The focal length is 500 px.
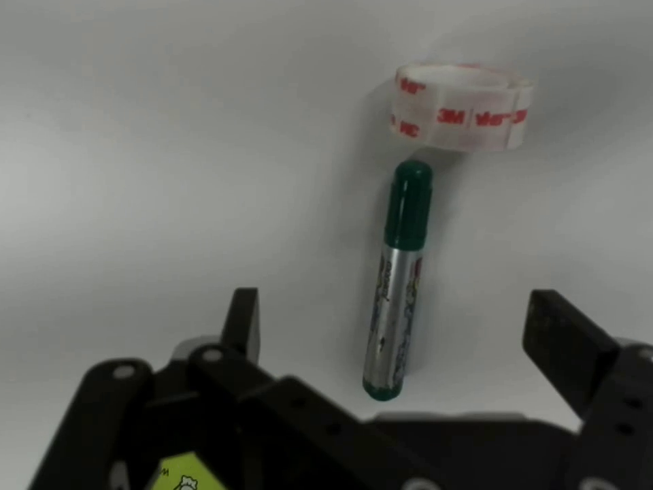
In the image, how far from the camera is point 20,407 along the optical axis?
30.1 cm

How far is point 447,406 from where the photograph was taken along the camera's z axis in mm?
280

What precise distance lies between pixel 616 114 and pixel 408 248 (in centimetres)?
9.3

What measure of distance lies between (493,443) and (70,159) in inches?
8.06

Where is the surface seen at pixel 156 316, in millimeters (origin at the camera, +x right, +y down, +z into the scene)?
(-90, 38, 259)

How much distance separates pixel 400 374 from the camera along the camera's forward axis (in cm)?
23.8

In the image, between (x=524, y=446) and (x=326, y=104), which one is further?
(x=326, y=104)

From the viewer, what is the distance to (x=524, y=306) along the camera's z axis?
243 mm

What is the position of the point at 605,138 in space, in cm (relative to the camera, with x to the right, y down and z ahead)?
(10.9, -4.2, 20.2)

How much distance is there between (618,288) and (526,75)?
0.112m

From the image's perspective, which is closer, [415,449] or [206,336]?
[415,449]

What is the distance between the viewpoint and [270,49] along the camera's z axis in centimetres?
19.0

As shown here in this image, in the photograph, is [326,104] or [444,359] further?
[444,359]

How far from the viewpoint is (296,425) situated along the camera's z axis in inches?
3.33

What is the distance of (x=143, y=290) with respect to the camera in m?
0.251

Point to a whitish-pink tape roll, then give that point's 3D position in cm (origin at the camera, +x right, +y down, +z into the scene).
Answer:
(454, 121), at (3.9, -3.8, 15.7)

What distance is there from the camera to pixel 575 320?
0.451ft

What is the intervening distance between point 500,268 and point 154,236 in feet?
0.532
